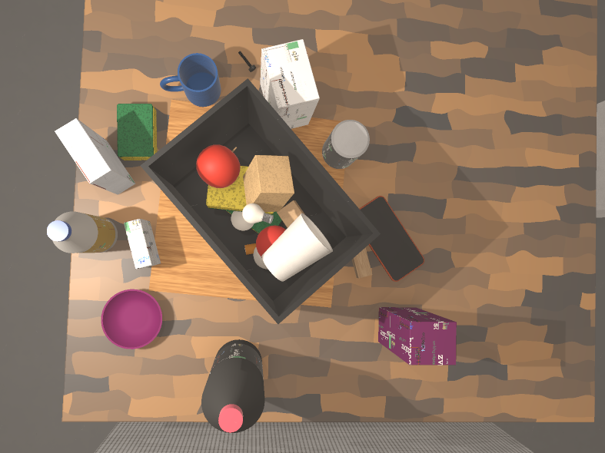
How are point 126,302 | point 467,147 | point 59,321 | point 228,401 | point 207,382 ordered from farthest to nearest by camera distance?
point 59,321
point 467,147
point 126,302
point 207,382
point 228,401

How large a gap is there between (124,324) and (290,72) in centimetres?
53.3

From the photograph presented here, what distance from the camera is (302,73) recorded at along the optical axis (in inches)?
31.07

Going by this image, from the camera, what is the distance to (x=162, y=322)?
0.918 meters

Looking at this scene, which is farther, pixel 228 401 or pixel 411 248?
pixel 411 248

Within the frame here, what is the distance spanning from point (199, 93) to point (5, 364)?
145.2 centimetres

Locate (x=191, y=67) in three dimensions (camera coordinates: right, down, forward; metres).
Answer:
(-0.201, -0.286, 0.902)

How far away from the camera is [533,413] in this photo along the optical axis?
979mm

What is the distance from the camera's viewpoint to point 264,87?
904 millimetres

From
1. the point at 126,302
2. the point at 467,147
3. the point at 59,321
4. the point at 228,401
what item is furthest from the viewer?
the point at 59,321

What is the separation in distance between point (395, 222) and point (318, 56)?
35.4 centimetres

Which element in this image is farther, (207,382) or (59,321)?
(59,321)

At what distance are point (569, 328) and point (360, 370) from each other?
0.429 metres

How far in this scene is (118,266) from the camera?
915mm

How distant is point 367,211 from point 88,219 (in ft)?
1.617

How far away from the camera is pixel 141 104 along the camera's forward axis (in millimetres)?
893

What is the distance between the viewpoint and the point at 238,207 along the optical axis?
2.758 ft

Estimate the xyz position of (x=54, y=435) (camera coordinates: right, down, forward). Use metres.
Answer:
(-0.882, 0.744, 1.773)

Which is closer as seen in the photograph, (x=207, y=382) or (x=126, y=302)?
(x=207, y=382)

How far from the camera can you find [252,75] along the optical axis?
3.134 ft

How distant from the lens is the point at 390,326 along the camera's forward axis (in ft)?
2.874

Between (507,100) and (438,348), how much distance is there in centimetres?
54.0

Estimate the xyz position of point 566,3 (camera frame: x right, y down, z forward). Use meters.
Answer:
(0.542, -0.457, 1.025)
